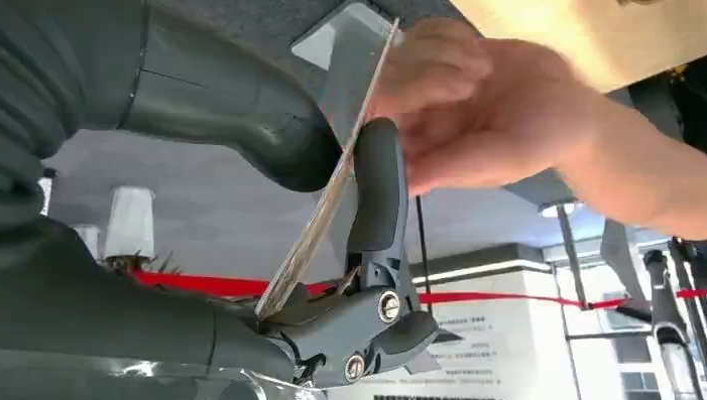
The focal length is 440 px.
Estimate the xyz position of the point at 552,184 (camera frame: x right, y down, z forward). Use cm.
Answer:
(155.9, -11.7, 345.7)

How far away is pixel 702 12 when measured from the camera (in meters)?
0.42

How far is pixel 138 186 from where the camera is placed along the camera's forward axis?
2.72 meters

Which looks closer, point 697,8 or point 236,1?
point 697,8

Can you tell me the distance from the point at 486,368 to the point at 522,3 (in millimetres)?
5369

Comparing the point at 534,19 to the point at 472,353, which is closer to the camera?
the point at 534,19

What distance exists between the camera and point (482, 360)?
5.15m

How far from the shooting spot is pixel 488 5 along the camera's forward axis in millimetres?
392

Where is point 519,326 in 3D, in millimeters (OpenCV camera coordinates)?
(1924, 1473, 5037)

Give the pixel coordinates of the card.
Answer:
(333, 184)

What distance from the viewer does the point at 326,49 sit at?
1570mm

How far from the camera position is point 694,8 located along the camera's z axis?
0.41 meters

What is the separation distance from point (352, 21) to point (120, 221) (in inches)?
76.73

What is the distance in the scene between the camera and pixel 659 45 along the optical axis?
466 mm

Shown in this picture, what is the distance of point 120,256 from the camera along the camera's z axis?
2479 millimetres

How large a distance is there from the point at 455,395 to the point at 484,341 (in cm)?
74.8

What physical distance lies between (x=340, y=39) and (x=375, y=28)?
13.2 cm
